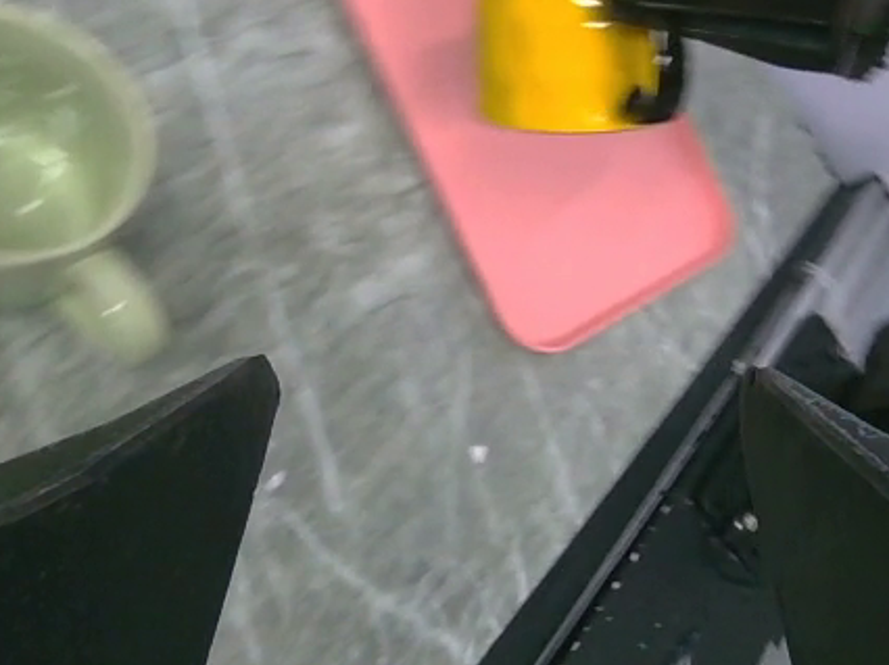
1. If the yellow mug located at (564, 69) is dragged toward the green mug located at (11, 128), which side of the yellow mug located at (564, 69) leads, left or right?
Left.
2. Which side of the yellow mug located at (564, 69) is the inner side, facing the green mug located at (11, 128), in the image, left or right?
Left.
